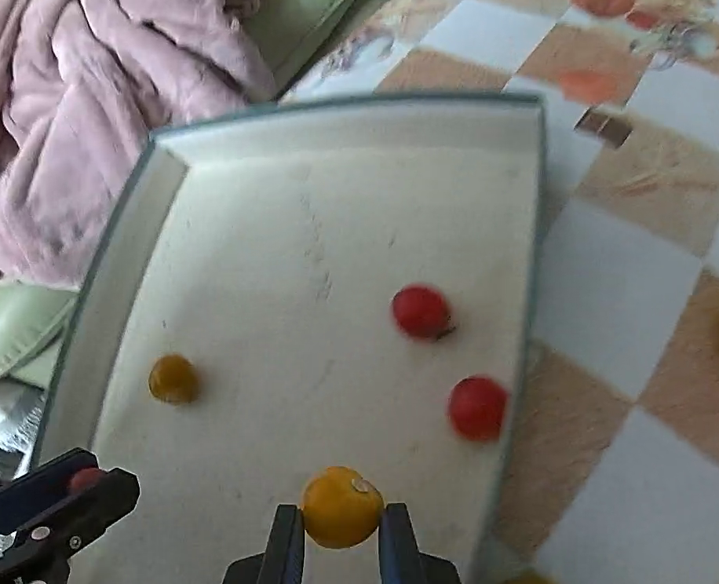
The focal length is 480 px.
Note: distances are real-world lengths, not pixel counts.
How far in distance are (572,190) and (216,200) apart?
17.8 cm

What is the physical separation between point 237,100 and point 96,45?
0.182m

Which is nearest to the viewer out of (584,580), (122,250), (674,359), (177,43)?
(584,580)

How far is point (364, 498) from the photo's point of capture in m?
0.104

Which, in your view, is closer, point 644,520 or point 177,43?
point 644,520

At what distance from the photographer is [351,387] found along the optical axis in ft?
0.583

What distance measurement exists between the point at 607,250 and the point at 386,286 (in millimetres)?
90

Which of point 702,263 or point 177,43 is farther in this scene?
point 177,43

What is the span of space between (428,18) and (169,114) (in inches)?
13.42

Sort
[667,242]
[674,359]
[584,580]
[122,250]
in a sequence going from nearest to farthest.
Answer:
[584,580] < [674,359] < [667,242] < [122,250]

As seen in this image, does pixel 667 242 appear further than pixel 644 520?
Yes

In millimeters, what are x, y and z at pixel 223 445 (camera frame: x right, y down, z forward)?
(-56, 62, 186)

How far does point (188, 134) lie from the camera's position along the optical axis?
0.812 feet

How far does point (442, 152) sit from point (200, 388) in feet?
0.498

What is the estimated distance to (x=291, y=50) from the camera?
2.105 feet

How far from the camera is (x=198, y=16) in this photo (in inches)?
17.34

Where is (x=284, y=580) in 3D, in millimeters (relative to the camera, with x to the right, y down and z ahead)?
(-13, 51, 74)

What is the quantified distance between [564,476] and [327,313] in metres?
0.110

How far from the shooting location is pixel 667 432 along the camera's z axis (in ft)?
0.442

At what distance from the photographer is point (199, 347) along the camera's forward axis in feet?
0.699

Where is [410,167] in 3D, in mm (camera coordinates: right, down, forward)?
(23, -58, 216)

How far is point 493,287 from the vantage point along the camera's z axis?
17.6 centimetres

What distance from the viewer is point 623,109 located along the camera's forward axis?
20.1 cm
